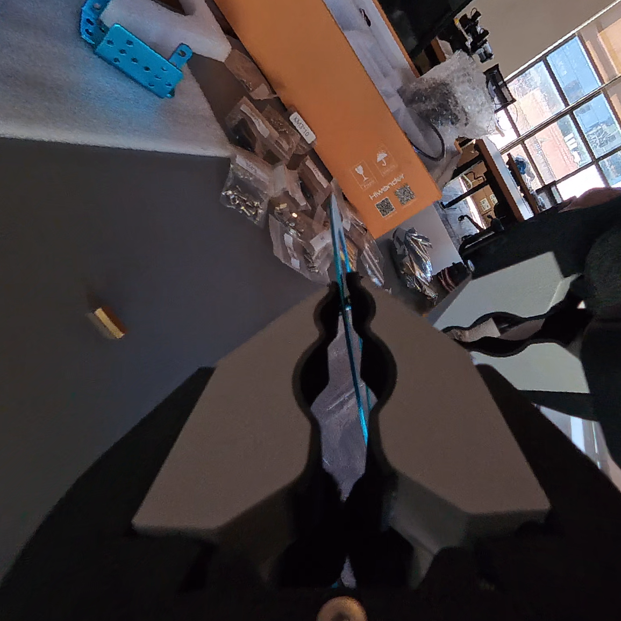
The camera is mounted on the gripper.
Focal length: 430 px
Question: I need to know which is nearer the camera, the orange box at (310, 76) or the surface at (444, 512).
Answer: The surface at (444, 512)

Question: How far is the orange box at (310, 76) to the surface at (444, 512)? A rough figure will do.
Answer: 435 millimeters

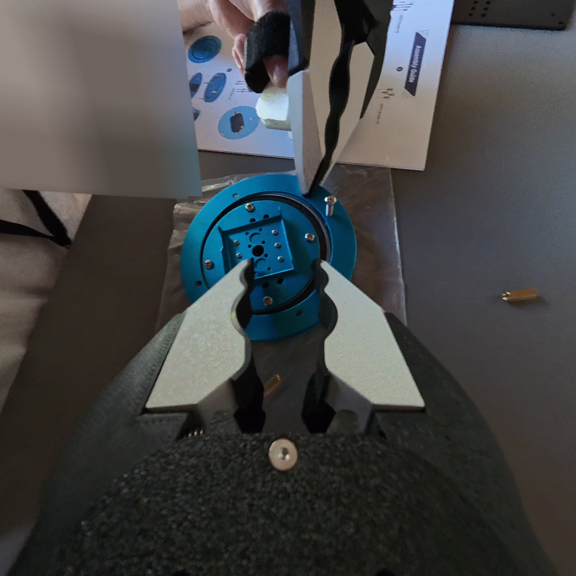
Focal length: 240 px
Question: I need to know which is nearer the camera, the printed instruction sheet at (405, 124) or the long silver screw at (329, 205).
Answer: The long silver screw

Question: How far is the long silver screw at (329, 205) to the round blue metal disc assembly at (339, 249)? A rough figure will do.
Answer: 29 millimeters

